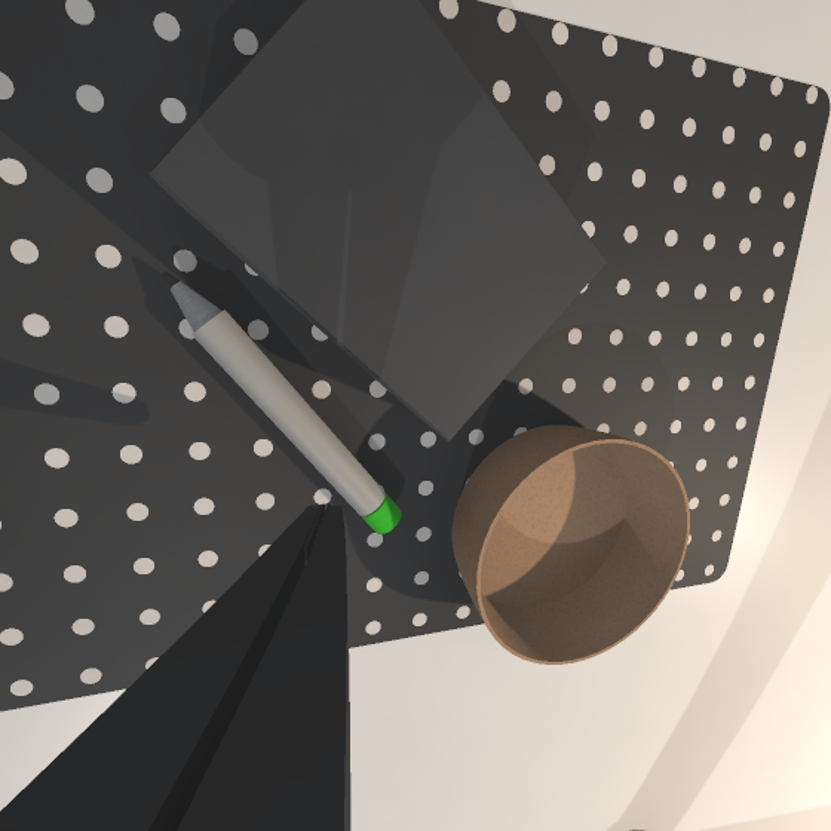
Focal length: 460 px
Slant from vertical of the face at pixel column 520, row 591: 90 deg
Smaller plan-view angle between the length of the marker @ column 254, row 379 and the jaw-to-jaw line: 53 deg
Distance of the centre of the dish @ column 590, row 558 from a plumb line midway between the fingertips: 5.1 in
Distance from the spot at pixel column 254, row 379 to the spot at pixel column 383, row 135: 3.7 in
